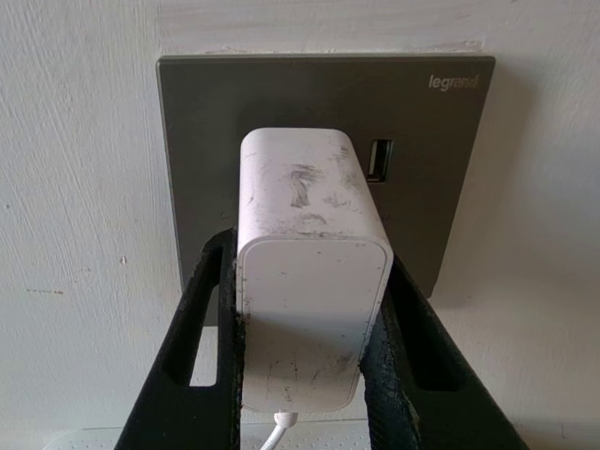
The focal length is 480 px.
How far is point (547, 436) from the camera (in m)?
0.222
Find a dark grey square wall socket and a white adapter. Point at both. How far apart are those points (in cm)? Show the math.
Dark grey square wall socket: pixel (397, 100), depth ≈ 12.5 cm
White adapter: pixel (314, 254), depth ≈ 8.9 cm
Difference across the image ≈ 4.9 cm
Depth difference = 12.5 - 8.9 = 3.6 cm
Total distance = sqrt(difference across the image^2 + depth difference^2) = sqrt(4.9^2 + 3.6^2) = 6.1 cm
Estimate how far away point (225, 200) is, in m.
0.138
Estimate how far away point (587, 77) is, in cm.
13.5
